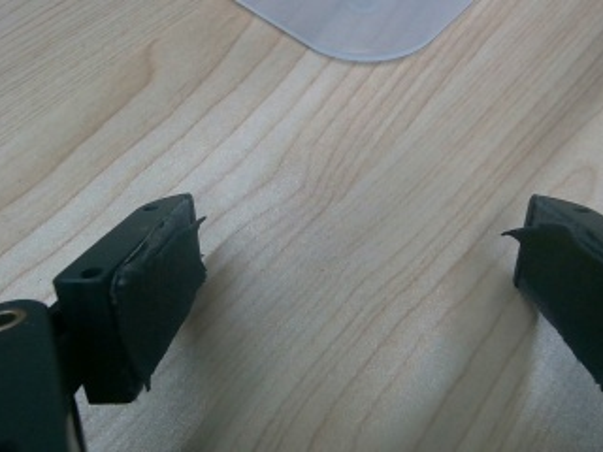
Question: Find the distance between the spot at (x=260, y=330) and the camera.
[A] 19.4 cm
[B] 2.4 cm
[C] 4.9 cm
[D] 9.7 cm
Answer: D

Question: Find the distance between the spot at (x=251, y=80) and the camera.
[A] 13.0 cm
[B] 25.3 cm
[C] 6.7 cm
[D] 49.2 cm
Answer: A

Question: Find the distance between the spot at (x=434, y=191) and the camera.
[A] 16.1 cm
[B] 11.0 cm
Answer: B

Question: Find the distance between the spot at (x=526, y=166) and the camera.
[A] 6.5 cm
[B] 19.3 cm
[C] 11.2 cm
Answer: C

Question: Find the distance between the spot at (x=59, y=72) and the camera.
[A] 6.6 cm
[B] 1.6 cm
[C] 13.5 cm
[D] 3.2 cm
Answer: C

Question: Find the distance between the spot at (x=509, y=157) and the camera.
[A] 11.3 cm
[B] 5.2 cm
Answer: A

